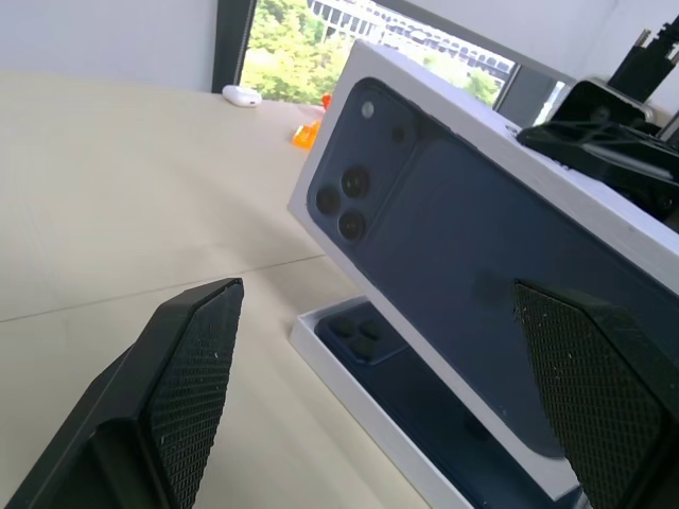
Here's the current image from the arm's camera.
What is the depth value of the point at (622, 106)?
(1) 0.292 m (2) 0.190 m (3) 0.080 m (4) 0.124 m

2

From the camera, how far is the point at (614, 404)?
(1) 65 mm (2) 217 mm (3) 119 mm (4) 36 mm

1

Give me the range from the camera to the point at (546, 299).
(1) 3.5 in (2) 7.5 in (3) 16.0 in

1

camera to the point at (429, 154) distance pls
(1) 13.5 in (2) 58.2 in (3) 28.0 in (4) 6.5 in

4

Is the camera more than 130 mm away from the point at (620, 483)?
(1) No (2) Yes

1

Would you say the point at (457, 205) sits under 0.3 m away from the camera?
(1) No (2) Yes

2

